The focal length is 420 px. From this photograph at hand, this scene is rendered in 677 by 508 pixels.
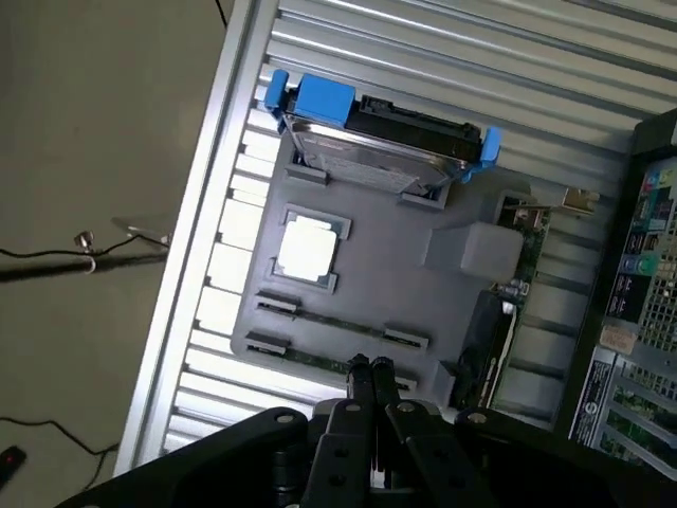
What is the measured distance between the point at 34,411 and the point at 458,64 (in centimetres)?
147.8

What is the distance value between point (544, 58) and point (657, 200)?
0.150 meters

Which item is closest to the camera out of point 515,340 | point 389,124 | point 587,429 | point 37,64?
point 389,124

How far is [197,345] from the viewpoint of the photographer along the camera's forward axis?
369mm

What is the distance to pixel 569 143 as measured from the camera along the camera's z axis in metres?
0.358

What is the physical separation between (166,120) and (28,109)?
41.7 centimetres

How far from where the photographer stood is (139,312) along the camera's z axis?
3.992 ft

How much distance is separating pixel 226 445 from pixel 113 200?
1.299 m

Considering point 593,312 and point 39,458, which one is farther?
point 39,458

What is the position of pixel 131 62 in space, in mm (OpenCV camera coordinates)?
(-599, -569, 1198)

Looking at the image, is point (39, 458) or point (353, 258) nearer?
point (353, 258)

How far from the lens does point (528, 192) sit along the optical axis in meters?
0.357

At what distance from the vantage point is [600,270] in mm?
349

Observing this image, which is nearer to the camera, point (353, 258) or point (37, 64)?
point (353, 258)

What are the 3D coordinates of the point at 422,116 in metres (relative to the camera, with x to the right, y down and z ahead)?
(0.042, -0.070, 0.205)

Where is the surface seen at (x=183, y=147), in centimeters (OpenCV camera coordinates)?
(-44.5, -32.1, 119.6)

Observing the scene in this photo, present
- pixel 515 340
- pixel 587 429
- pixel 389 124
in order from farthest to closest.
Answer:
pixel 587 429 → pixel 515 340 → pixel 389 124

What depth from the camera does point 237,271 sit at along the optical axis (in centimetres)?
36.3

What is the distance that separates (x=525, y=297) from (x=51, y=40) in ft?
4.893

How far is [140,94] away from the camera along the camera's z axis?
1.199m

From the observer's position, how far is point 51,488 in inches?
48.94

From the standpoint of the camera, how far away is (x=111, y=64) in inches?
47.24

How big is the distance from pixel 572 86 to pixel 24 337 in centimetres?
148.2
